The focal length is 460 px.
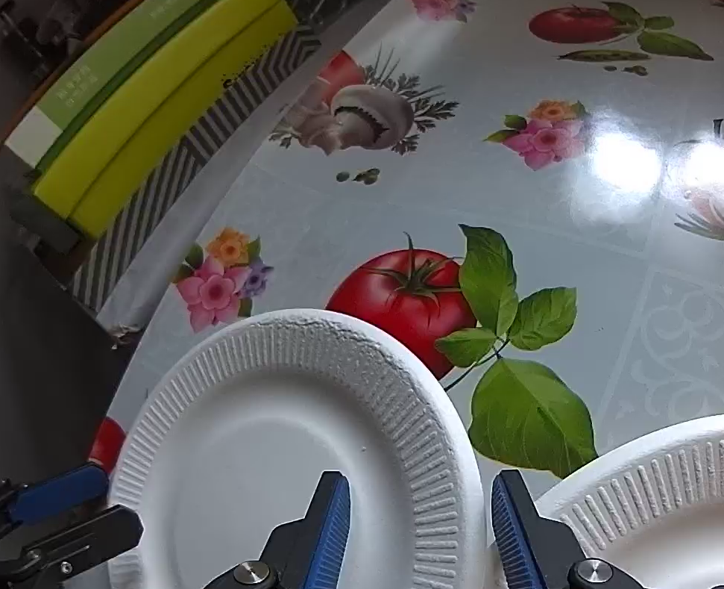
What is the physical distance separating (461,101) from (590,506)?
8.71 inches

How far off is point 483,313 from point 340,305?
6.3cm

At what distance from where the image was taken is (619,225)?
0.512 feet

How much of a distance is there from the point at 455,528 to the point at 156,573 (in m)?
0.138

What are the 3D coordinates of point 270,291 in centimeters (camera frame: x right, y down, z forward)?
(-4.5, -0.2, 22.4)

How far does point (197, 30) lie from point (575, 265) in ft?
1.130

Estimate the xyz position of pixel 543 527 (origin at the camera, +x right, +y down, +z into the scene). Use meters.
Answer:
(0.038, 0.048, 0.081)

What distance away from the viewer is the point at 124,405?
21.8 cm

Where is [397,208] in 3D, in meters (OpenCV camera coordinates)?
(0.016, -0.041, 0.214)

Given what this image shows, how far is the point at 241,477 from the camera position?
16.9 centimetres

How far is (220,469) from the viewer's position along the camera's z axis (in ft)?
0.575

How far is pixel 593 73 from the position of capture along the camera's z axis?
0.701ft

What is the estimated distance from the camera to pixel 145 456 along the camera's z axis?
18.6cm

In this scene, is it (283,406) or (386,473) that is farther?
(283,406)

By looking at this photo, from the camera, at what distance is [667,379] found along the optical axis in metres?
0.118

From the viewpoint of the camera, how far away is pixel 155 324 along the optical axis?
0.748 ft

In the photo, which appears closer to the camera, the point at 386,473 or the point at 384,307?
the point at 386,473

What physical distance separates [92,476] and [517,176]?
0.251 metres

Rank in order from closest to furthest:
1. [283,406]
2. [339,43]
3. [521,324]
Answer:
[521,324] < [283,406] < [339,43]

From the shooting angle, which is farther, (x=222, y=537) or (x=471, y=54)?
(x=471, y=54)

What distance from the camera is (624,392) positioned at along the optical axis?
12.3 centimetres

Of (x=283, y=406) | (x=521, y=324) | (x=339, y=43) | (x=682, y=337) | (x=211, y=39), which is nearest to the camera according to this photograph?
(x=682, y=337)

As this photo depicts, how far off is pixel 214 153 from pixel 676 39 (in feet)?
1.179
